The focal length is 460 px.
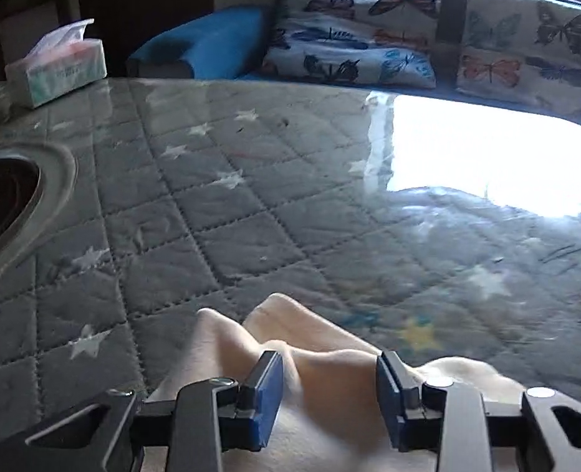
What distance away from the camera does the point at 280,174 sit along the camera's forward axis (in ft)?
1.138

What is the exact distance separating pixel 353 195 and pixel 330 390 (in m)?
0.180

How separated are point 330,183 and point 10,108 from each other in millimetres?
487

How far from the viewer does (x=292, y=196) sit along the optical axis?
0.322 metres

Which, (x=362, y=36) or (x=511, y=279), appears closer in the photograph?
(x=511, y=279)

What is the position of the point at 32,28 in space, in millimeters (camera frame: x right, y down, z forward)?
(-1662, -1317, 2389)

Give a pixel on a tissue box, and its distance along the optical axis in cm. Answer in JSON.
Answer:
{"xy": [58, 68], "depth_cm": 52.4}

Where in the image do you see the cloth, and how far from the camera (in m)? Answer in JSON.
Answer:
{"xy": [229, 336], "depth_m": 0.166}

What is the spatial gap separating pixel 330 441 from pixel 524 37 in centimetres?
173.4

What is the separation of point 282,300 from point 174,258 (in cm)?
8.8

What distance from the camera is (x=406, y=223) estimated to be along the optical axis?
11.48 inches

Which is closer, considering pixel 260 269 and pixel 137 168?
pixel 260 269

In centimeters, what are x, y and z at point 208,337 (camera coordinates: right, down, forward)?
(-3.0, 3.6, 16.3)

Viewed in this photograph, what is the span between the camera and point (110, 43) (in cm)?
252.4

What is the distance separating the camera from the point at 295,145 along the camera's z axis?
38.6 centimetres

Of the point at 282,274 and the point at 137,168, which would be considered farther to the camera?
the point at 137,168

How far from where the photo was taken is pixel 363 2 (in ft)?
5.252

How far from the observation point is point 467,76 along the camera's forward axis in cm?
150.7

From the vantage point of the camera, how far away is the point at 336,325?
20.7 centimetres
